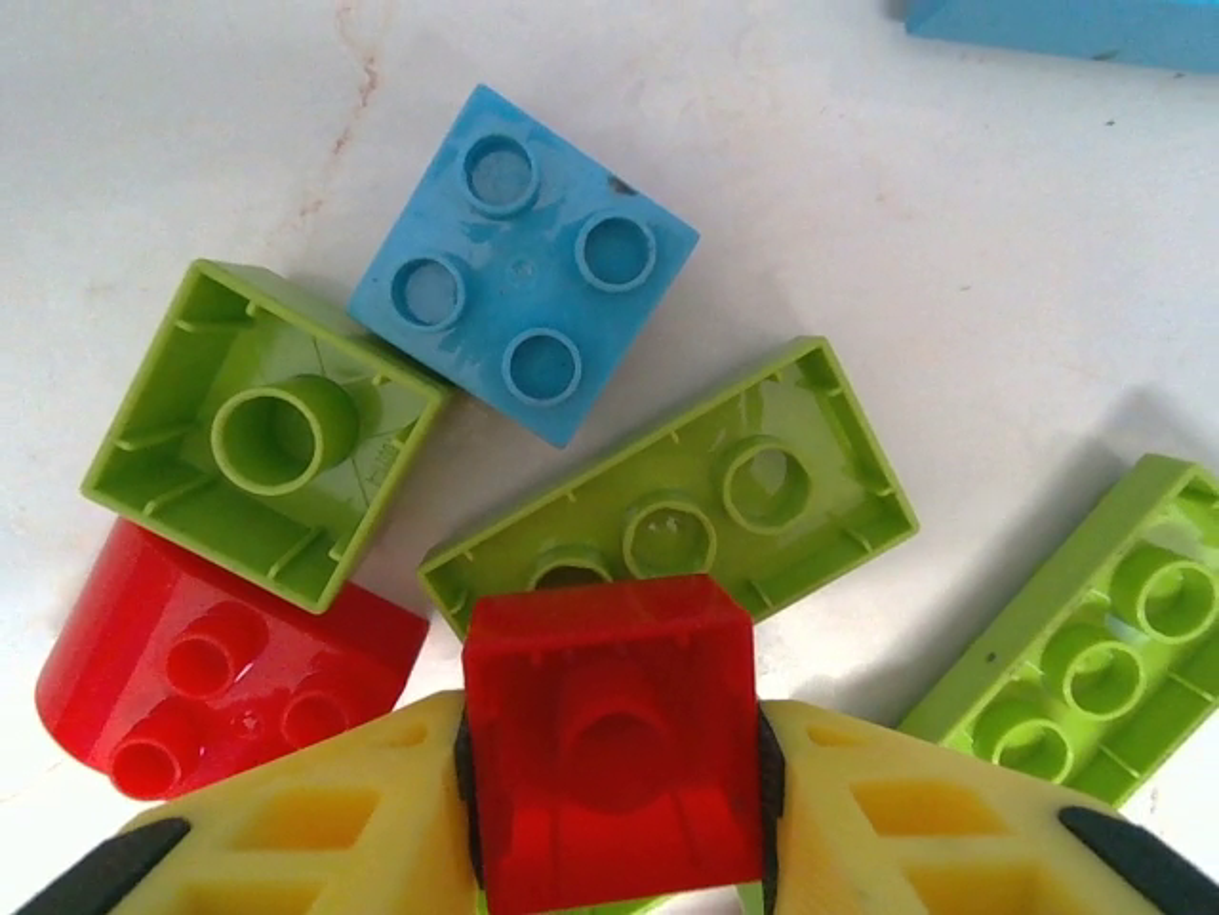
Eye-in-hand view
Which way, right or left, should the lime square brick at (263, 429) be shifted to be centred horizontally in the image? Right.
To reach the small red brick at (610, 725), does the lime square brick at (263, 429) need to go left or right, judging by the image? Right.
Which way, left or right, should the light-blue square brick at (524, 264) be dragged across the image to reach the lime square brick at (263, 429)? Left.
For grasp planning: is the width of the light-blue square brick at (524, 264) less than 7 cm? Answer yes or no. Yes.
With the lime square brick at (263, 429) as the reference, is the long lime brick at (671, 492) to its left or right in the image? Right.
